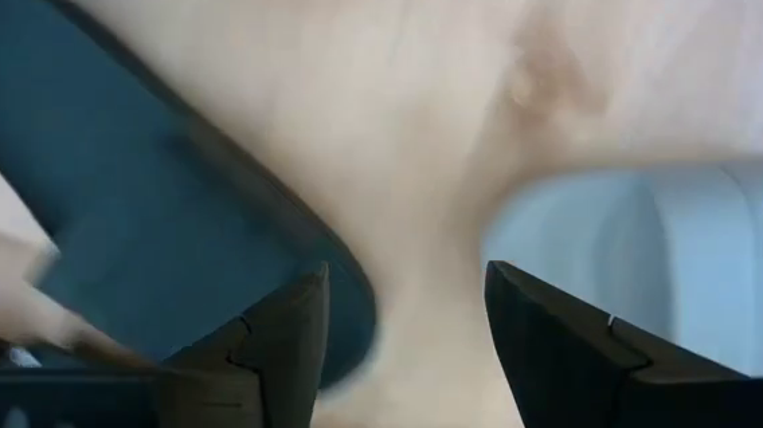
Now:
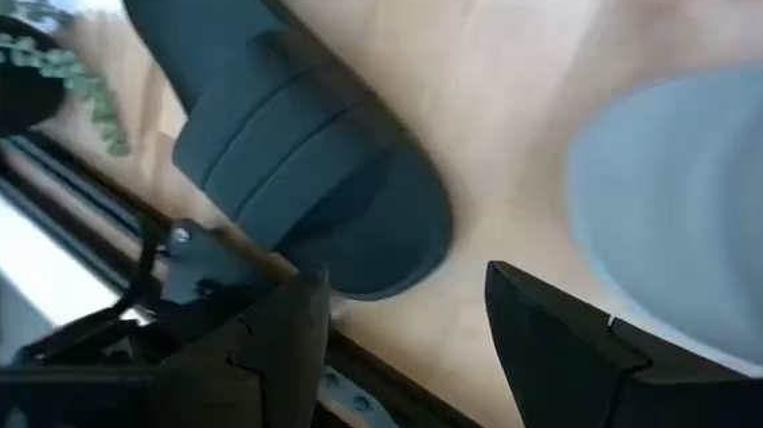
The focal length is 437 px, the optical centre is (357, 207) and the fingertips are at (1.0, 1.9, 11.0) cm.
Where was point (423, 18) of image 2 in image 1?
[327, 111]
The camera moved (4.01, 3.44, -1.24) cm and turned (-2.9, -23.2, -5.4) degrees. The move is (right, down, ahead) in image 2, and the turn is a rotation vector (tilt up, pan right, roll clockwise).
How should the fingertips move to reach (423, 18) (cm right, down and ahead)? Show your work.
Match in image 1: (327, 111)
Lens distortion: small
Without the rotation = (327, 111) rotated by (2.9, 23.2, 5.4) degrees = (522, 87)
Disparity in x = 522 − 423 = 99 px
Pixels from centre = 522 − 357 = 165 px
Depth = (focal length × move right − pixels from centre × move ahead) / disparity = (437 × 4.01 − 165 × (-1.24)) / 99 = (1752.37 − (-204.6)) / 99 = 1956.97 / 99 = 19.8 cm
Right of the camera = (x − centre x) × depth / focal length = (423 − 357) × 19.8 / 437 = 3.0 cm
Down from the camera = (y − centre y) × depth / focal length = (18 − 207) × 19.8 / 437 = -8.6 cm
Offset = (right, down, depth) − fingertips = (3.0, -8.6, 19.8) − (1.0, 1.9, 11.0) = (2.0, -10.5, 8.8) cm
Would closing now pinch that exact spot? no
